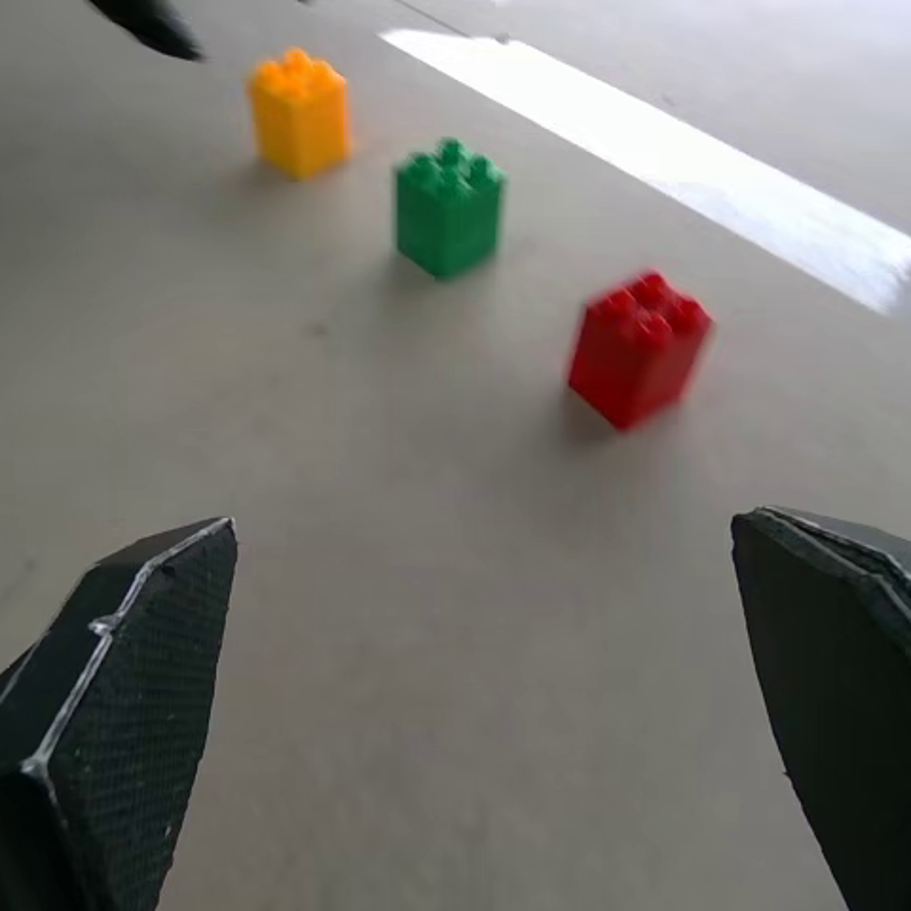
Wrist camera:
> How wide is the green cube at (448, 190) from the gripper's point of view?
40mm
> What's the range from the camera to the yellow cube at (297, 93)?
309mm
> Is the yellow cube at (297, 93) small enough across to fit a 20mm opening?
no
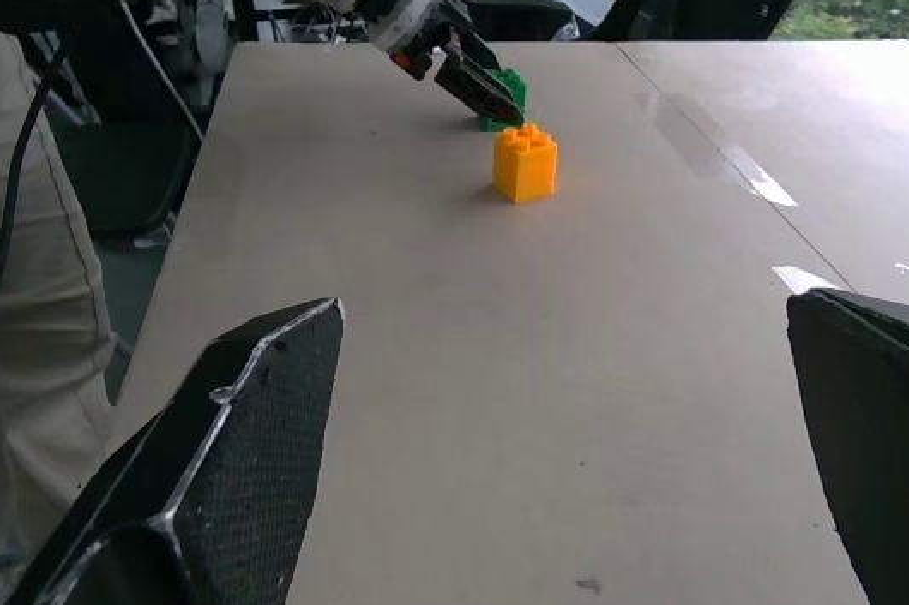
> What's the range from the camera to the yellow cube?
436mm
